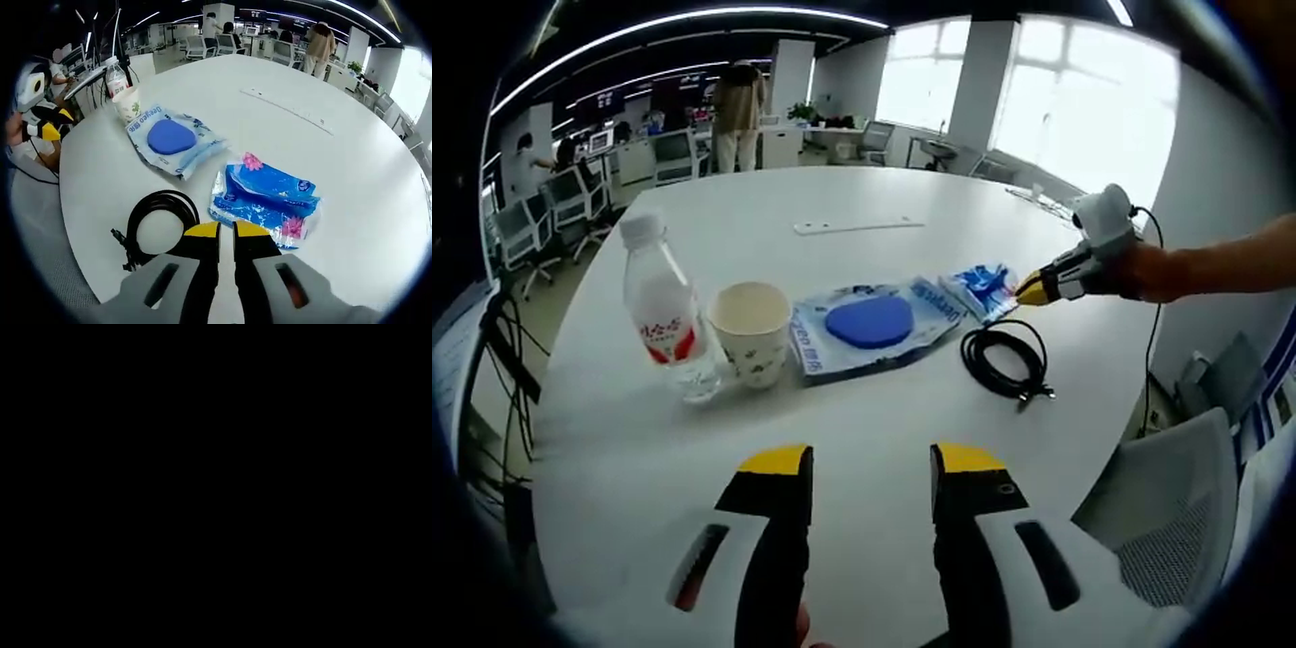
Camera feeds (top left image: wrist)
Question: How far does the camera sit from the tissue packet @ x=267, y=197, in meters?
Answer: 0.162 m

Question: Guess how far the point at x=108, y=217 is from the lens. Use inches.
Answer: 5.9 in

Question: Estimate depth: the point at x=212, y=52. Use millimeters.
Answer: 2423 mm

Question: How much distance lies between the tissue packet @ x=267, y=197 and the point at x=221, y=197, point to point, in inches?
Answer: 2.2 in

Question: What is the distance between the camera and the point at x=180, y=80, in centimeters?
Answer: 46.4 cm

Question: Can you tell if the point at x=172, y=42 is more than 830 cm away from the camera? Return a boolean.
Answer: false

